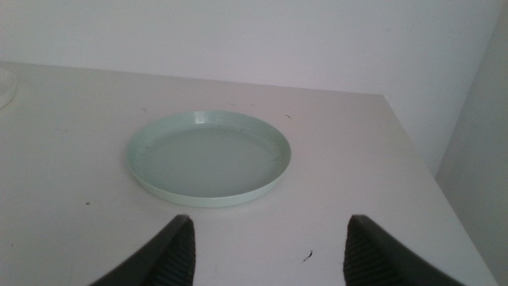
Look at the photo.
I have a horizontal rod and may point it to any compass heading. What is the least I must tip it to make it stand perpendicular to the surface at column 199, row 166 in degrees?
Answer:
89
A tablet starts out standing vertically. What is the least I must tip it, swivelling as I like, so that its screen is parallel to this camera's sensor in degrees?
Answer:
30
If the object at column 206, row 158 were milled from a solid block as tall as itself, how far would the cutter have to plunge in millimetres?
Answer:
16
